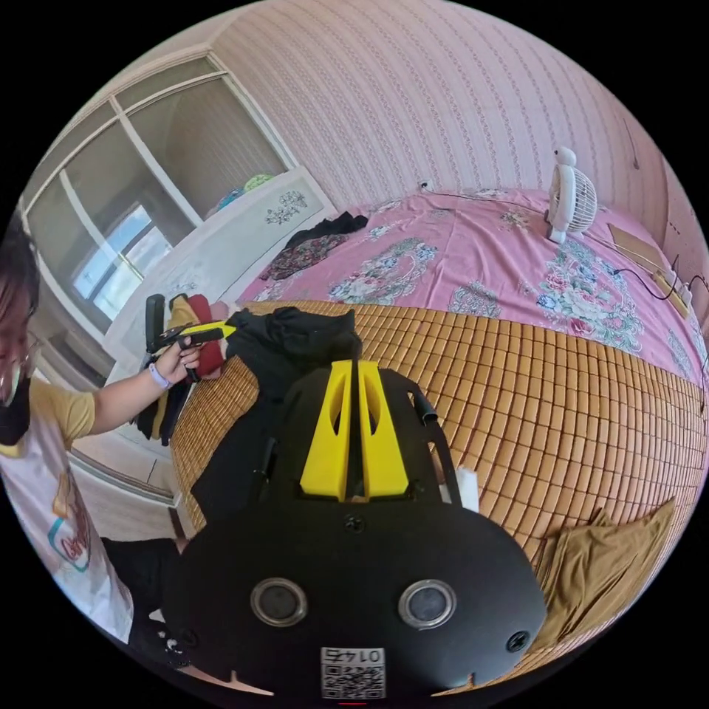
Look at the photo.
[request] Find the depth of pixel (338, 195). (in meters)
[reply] 1.441 meters
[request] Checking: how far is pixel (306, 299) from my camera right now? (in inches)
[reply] 30.7 inches
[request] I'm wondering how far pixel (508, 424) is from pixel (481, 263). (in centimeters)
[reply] 46.0 centimeters
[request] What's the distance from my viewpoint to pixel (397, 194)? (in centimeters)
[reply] 123.3 centimeters
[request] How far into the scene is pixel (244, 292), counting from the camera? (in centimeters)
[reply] 120.0 centimeters
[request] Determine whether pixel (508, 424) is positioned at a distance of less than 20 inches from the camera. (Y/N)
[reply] Y
